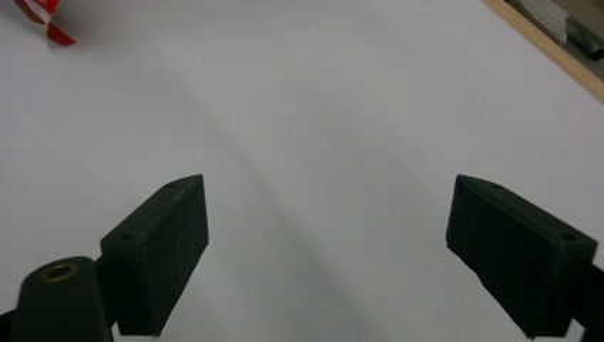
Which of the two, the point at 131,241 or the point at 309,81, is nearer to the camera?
the point at 131,241

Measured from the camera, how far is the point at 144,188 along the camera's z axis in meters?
0.156

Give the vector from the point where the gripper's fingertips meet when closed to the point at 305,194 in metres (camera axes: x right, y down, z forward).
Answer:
(-0.006, 0.007, 0.065)

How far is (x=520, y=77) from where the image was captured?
0.935 ft

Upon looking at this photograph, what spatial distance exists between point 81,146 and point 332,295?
0.489ft

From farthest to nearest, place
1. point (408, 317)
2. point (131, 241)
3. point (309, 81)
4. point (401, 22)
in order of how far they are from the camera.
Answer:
point (401, 22) → point (309, 81) → point (408, 317) → point (131, 241)

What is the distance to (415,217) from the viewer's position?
188mm

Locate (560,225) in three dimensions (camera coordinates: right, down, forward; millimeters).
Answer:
(58, 12, 68)

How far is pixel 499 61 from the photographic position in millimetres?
288

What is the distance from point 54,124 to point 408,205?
20.2 centimetres

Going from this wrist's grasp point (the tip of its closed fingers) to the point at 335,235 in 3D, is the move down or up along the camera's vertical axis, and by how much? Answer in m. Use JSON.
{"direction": "down", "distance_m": 0.029}

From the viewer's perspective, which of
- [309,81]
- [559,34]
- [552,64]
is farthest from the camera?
[559,34]

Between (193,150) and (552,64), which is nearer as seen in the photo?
(193,150)

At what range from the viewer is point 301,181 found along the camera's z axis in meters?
0.180

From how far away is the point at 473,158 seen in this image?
22.2 cm

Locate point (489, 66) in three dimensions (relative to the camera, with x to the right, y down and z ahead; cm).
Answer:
(17.2, -9.6, 28.1)

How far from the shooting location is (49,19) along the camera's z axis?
6.89 inches

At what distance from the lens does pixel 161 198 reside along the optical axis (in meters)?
0.079

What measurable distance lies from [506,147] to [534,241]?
202mm

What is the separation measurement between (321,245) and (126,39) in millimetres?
177

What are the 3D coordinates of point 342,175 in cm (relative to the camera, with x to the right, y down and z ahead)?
(2.5, 0.3, 18.9)

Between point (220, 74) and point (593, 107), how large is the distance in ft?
1.124

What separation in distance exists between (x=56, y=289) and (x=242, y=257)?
0.335ft

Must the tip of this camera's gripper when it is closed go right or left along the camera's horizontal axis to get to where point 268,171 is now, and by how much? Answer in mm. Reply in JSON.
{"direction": "left", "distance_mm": 28}

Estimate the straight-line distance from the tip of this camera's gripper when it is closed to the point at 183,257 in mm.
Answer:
53

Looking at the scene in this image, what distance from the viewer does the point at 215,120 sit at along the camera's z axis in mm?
185

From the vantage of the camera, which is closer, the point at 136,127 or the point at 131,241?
the point at 131,241
